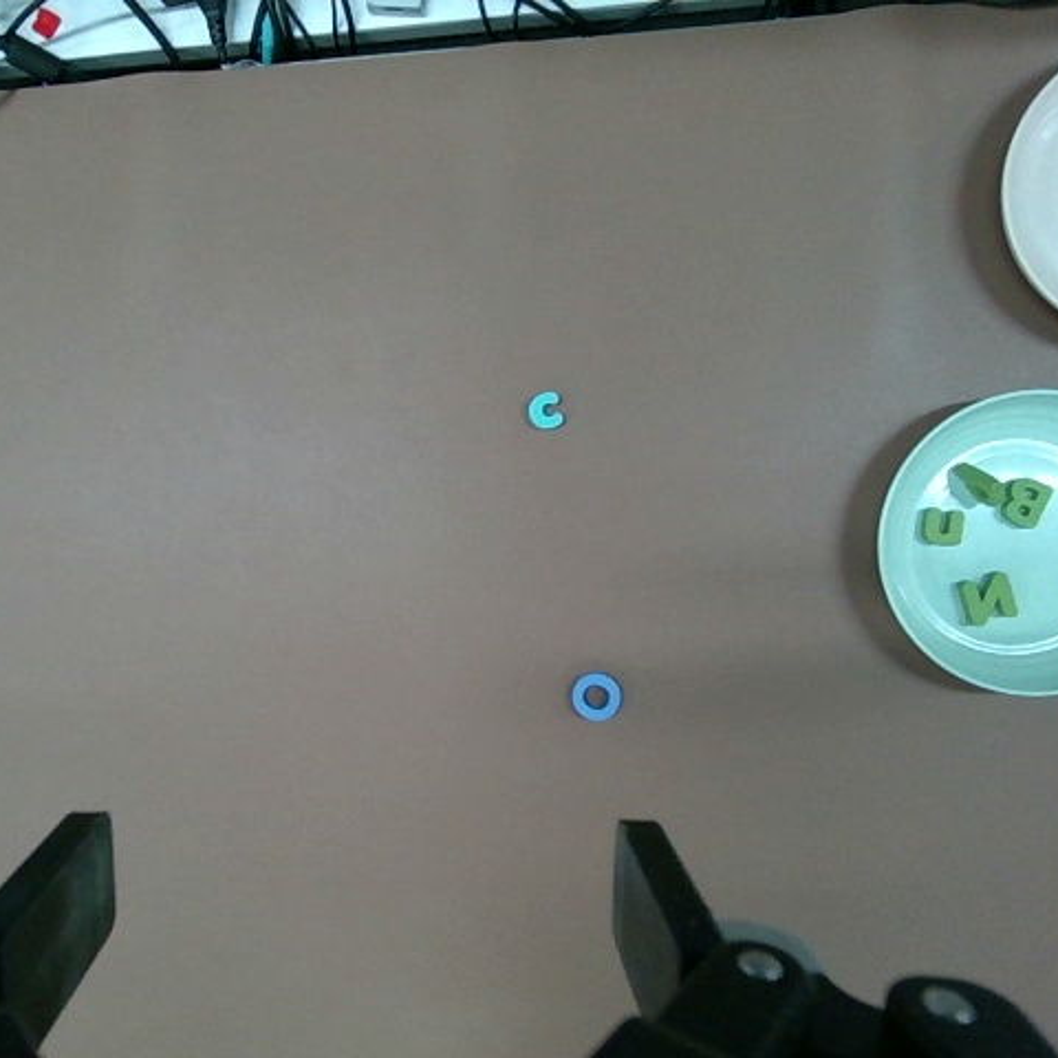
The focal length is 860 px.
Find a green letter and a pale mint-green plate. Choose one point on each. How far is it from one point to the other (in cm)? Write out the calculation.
Green letter: at (988, 600), depth ≈ 56.6 cm
Pale mint-green plate: at (1045, 435), depth ≈ 56.2 cm
Gap in the image plane ≈ 11.6 cm
Depth gap = 56.6 - 56.2 = 0.4 cm
Total distance = √(gap in the image plane² + depth gap²) = √(11.6² + 0.4²) = 11.6 cm
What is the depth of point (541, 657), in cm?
60.2
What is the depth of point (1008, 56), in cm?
56.7
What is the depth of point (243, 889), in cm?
62.4
